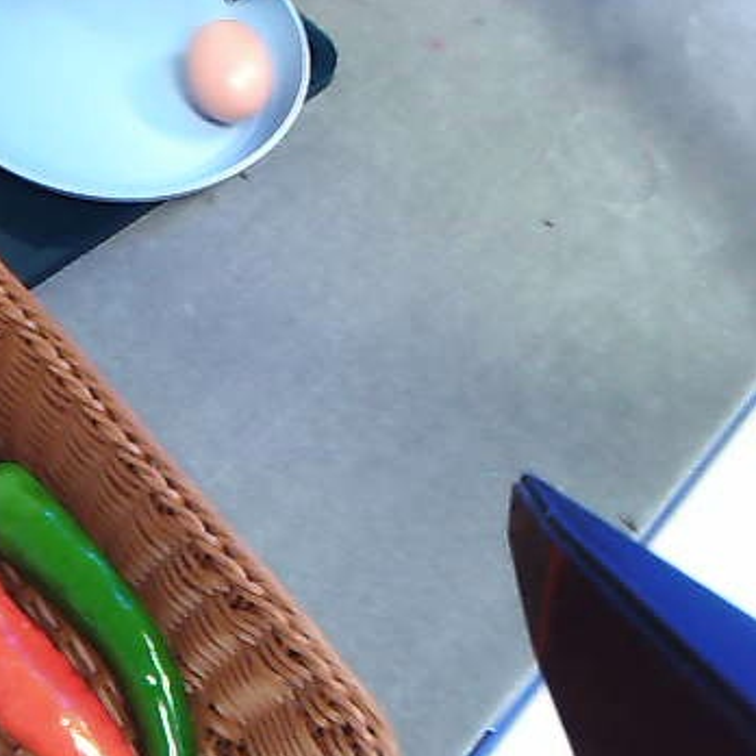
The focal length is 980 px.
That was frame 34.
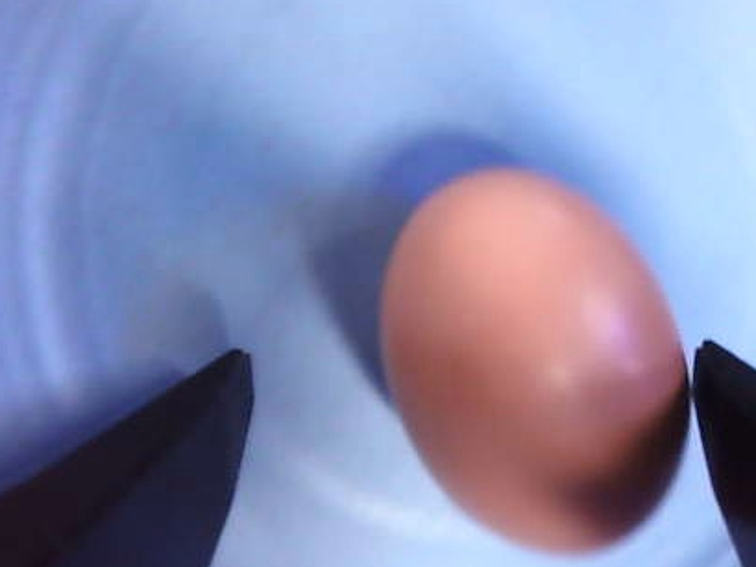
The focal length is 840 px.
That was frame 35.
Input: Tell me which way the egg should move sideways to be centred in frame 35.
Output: left
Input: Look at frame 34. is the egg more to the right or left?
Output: left
